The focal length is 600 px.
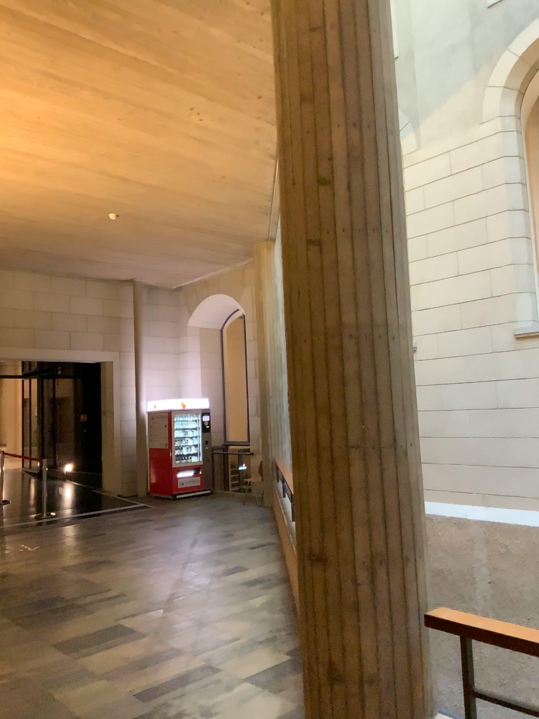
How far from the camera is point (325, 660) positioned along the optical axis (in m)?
2.29

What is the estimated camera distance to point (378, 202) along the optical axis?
241 centimetres

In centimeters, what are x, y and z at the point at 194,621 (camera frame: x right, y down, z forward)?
(-59, 213, 473)

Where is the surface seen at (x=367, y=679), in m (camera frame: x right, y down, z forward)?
(0.37, 1.21, 2.21)

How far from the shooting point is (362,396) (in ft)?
7.59

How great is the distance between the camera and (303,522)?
241 centimetres

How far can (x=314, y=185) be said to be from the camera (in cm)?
244

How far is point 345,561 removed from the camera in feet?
7.43

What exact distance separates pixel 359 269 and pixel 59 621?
13.4ft

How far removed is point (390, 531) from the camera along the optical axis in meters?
2.28

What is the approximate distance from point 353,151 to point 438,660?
213 centimetres

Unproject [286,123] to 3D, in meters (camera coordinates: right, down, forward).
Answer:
(0.08, -0.99, 2.58)

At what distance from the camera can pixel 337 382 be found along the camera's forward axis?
92.0 inches

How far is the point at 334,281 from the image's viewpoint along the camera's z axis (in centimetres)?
237

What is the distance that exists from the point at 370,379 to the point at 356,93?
1173mm

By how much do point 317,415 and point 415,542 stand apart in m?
0.61

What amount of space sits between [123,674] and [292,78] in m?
3.70
